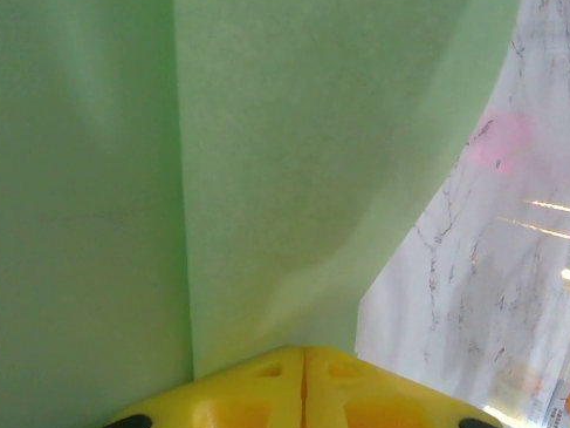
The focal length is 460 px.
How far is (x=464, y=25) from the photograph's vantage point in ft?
0.406

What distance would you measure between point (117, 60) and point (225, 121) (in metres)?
0.022

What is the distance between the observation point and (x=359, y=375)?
7.6 centimetres

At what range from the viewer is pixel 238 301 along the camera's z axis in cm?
8.3

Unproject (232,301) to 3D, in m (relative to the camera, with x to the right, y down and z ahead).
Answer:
(-0.009, 0.016, 0.081)

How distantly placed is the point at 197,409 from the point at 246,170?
0.039 m

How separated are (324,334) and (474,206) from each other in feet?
0.255

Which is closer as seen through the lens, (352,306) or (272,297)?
(272,297)

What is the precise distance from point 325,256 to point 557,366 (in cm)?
47.5

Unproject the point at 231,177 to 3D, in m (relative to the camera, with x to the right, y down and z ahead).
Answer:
(-0.009, -0.006, 0.076)

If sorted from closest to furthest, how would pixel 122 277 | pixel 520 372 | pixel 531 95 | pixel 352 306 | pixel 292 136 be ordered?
pixel 122 277 → pixel 292 136 → pixel 352 306 → pixel 531 95 → pixel 520 372

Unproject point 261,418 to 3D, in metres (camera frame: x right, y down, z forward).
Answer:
(-0.004, 0.031, 0.069)

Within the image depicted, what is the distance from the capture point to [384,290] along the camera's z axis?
119 mm

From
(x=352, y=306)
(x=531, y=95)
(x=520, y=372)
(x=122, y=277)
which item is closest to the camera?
(x=122, y=277)

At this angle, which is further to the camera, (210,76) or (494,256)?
(494,256)

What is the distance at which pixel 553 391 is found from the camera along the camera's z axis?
48.2 centimetres

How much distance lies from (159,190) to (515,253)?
0.195 m

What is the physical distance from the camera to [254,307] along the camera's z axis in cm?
8.7

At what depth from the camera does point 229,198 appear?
7.7cm

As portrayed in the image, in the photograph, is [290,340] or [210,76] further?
[290,340]

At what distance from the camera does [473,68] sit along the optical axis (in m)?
0.135

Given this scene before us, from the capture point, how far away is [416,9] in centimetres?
10.7

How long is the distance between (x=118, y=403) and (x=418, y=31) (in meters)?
0.101
